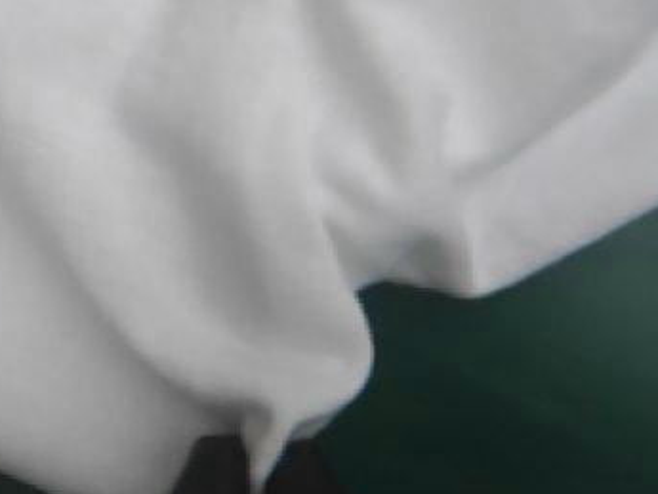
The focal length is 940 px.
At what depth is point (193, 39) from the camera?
11.3 centimetres

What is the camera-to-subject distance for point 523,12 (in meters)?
0.11

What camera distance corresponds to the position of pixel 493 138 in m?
0.11

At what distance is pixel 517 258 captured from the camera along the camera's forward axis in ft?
0.39

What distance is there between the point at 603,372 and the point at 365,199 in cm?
4.0

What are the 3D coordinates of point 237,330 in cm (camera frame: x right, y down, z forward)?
(-1.2, 1.1, 12.1)

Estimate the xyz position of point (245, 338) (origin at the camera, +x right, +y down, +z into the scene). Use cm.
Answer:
(-1.1, 1.2, 12.1)

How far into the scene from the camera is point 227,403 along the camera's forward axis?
4.82 inches

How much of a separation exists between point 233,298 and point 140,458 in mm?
28

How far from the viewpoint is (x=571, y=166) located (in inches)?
4.62

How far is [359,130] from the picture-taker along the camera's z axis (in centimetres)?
11.3

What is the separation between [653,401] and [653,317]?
1.1 cm

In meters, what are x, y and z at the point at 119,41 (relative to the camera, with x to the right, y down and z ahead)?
(-0.026, -0.025, 0.115)

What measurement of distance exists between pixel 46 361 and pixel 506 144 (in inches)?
2.65

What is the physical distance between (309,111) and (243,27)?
13mm

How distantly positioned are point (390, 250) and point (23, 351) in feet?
0.17

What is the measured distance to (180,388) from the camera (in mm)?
124

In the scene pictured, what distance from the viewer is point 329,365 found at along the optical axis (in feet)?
0.40
